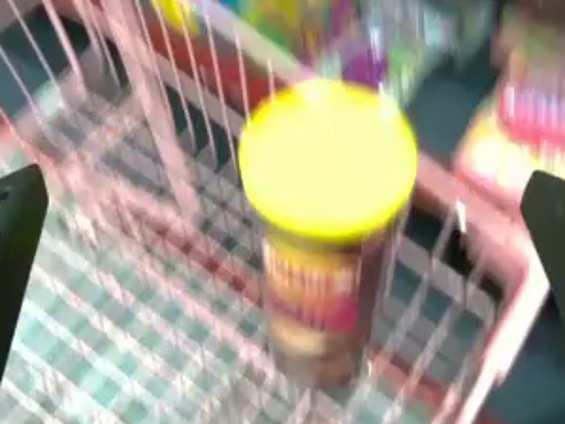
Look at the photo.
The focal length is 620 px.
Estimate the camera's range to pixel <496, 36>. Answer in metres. Estimated at 0.695 m.
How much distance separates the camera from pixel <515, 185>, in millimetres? The depth is 583 mm.
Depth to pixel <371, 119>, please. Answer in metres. The camera is 0.268 m from pixel <371, 119>.
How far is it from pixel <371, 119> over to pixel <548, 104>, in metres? About 0.412 m apart.
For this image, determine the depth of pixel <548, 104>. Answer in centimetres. Its depth is about 61.0 cm.
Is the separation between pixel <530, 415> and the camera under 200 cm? yes
